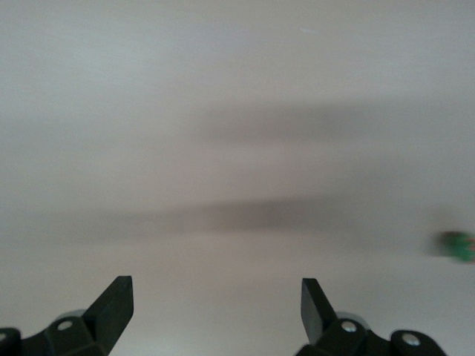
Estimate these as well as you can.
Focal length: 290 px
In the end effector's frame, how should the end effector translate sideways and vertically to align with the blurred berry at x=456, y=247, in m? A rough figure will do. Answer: right: 0.24 m, then down: 0.03 m
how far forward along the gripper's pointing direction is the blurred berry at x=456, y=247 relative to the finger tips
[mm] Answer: 127 mm
